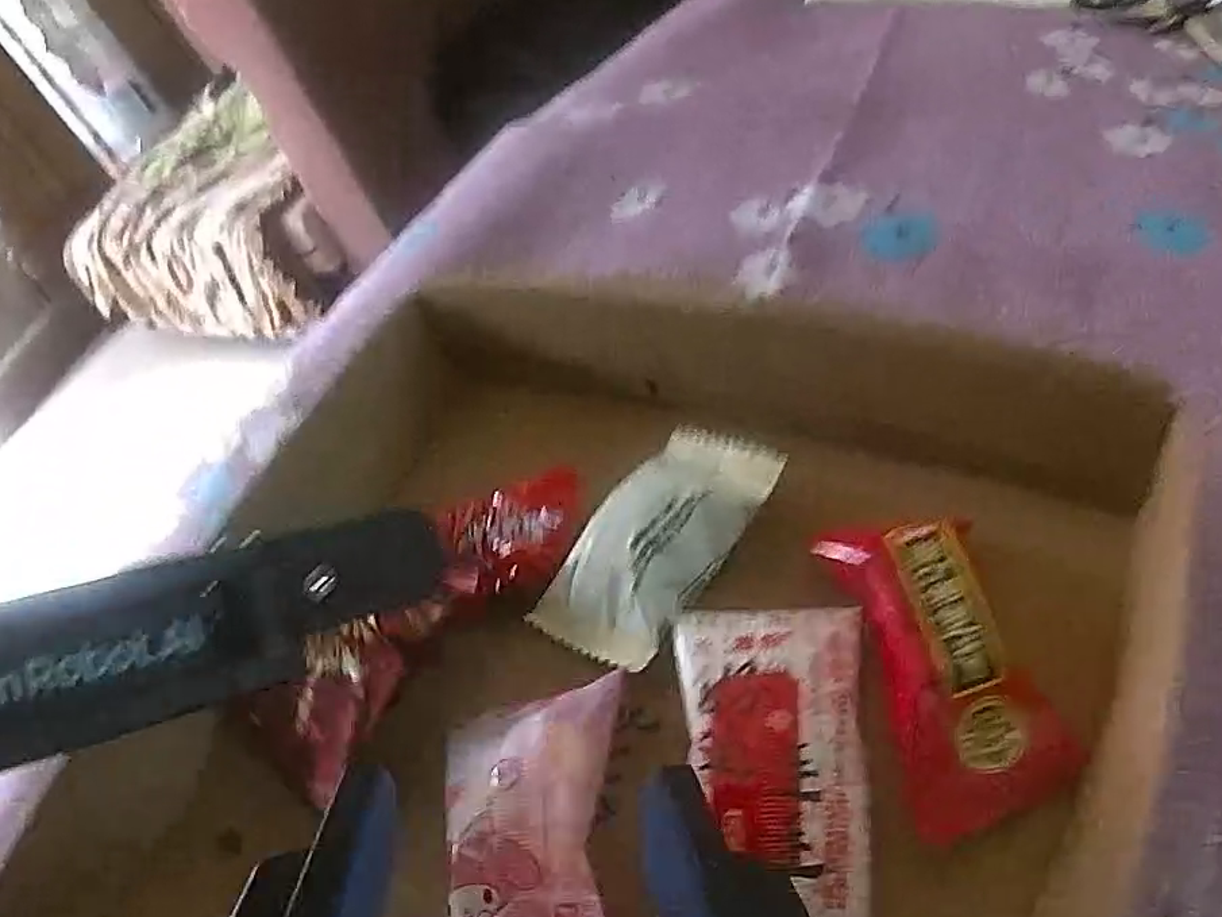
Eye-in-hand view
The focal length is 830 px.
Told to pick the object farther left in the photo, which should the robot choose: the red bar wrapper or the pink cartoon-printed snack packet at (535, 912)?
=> The pink cartoon-printed snack packet
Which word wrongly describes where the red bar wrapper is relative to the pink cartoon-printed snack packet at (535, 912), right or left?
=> Left
